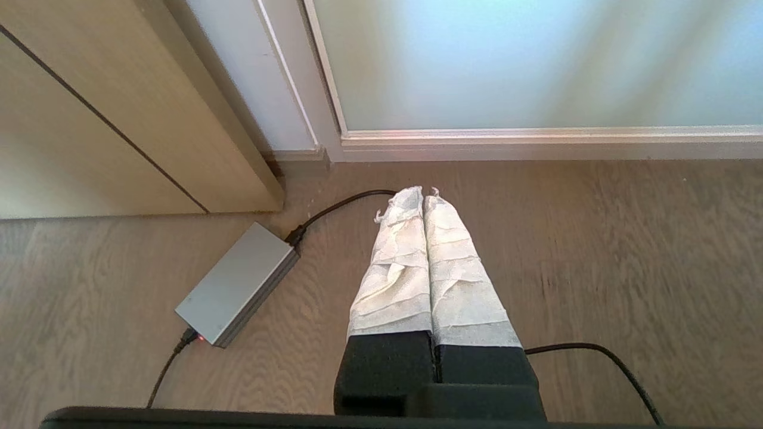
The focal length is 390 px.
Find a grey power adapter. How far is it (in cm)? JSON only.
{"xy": [236, 285], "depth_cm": 71.6}
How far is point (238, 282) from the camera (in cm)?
71.8
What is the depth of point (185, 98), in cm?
49.2
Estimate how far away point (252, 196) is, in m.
0.744
